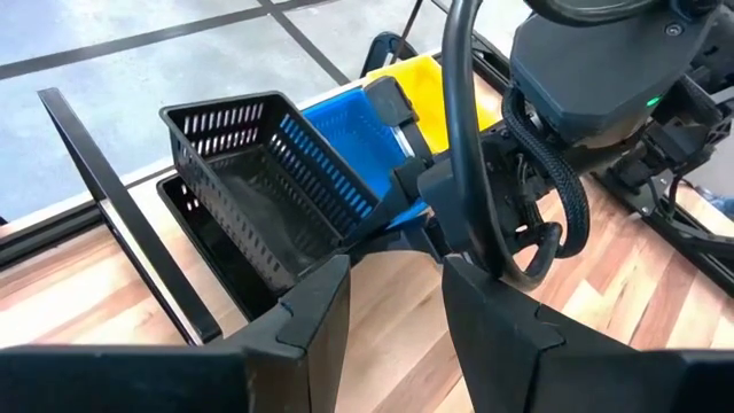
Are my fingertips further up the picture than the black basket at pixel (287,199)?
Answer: no
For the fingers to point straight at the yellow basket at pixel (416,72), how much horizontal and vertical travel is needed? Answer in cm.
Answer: right 5.0; up 5.9
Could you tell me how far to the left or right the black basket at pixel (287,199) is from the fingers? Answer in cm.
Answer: left 9.4
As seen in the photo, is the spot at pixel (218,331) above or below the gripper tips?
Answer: below
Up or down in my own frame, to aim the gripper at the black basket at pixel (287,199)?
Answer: down
